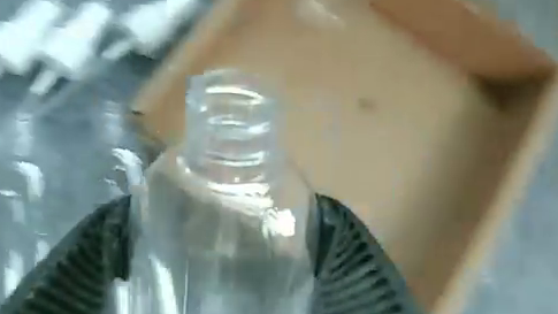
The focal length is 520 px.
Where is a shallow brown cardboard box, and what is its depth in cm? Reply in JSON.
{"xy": [422, 106], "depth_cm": 28.1}
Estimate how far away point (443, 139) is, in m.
0.276
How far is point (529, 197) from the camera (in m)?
0.271
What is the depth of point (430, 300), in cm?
21.8
